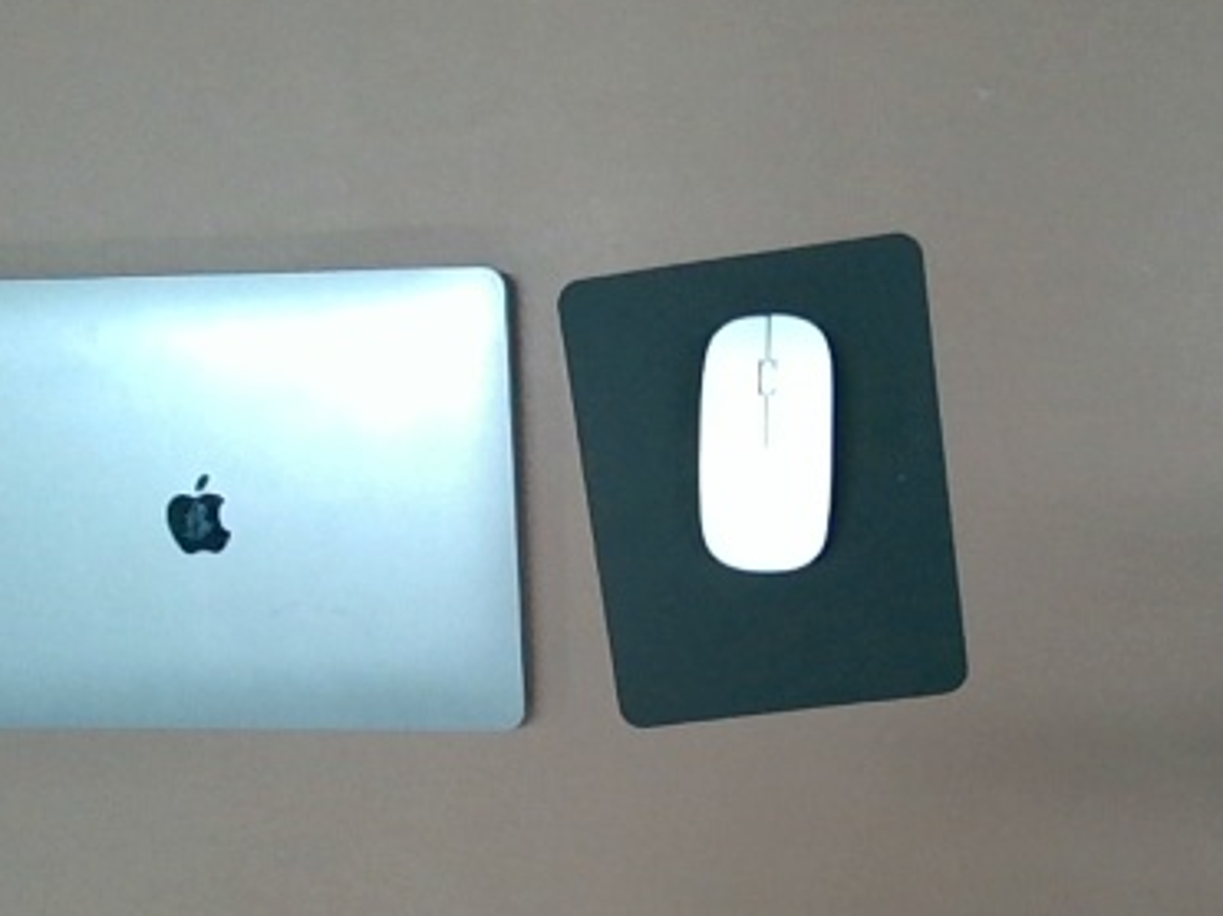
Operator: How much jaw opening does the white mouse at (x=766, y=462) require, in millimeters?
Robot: 59 mm
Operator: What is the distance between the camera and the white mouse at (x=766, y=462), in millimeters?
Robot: 569 mm
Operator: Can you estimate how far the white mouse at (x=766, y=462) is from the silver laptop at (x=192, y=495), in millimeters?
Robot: 267 mm
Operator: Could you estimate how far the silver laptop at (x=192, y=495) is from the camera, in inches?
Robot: 23.3 in
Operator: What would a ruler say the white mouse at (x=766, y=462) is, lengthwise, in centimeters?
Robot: 11.2 cm
